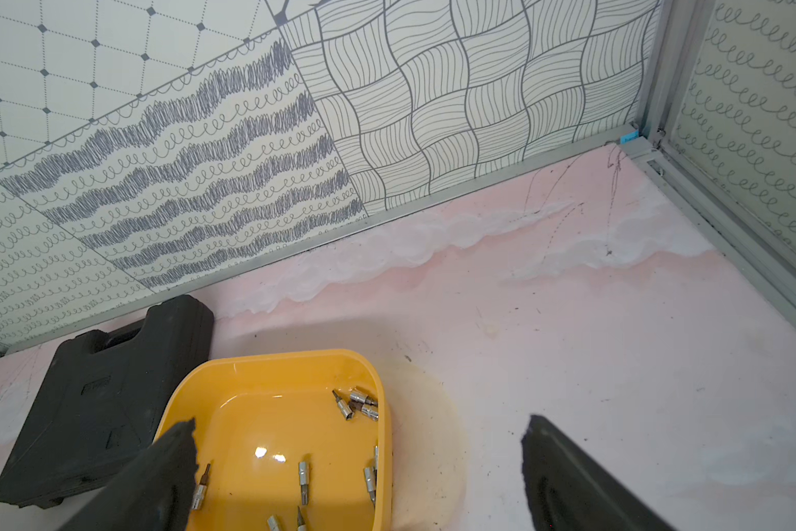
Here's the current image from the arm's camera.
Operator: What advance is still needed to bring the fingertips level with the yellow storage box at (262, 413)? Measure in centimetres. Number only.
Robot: 20.5
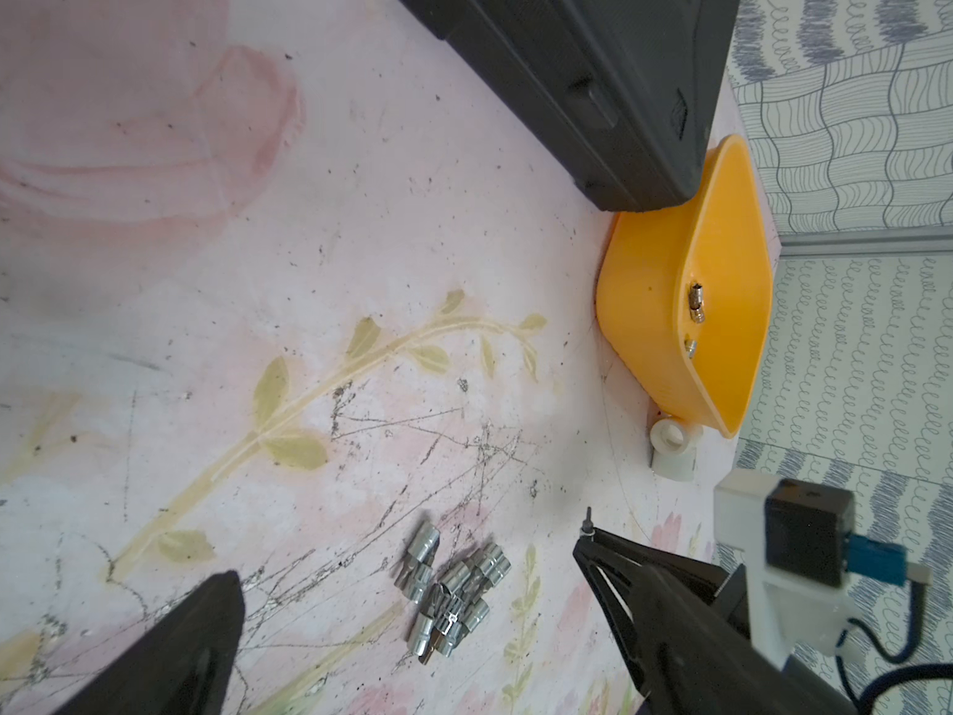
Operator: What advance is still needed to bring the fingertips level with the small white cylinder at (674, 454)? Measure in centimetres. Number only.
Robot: 25.8
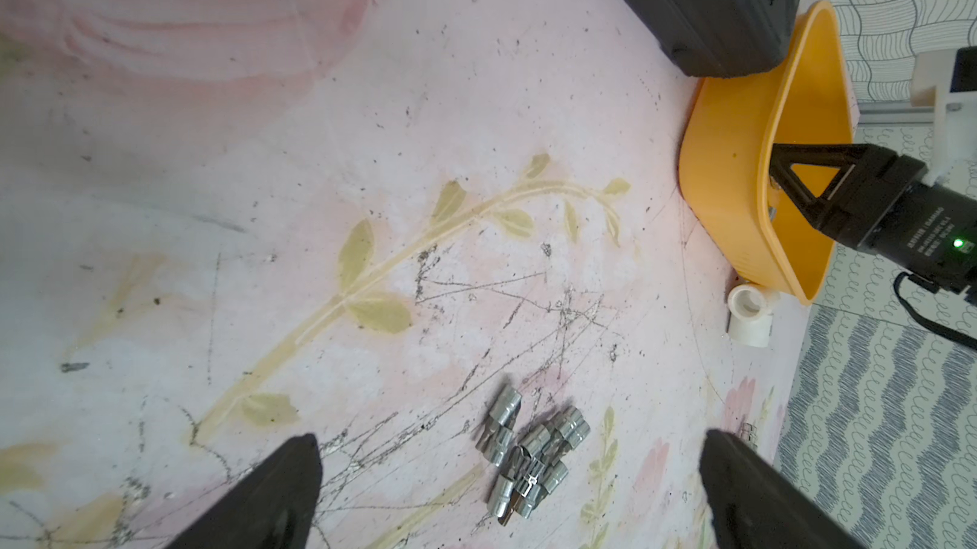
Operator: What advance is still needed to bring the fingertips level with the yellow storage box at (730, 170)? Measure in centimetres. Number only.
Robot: 19.8
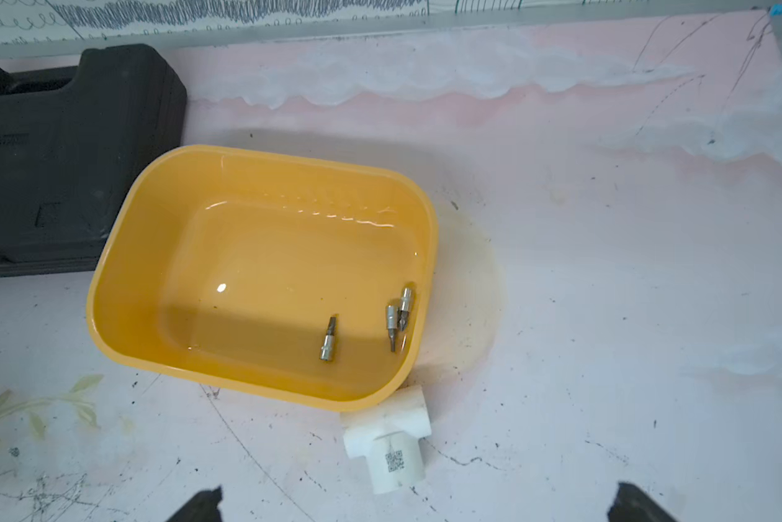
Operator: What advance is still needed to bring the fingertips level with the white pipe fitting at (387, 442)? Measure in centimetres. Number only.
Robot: 14.0
